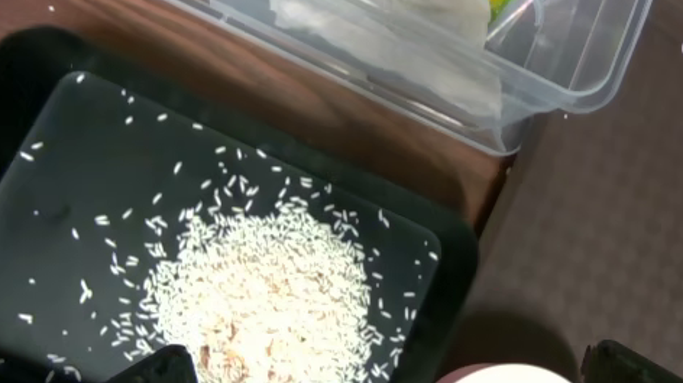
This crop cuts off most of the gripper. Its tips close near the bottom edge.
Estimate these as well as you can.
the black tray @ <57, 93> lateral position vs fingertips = Left by 19.0 cm
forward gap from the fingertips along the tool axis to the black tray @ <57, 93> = 19.7 cm
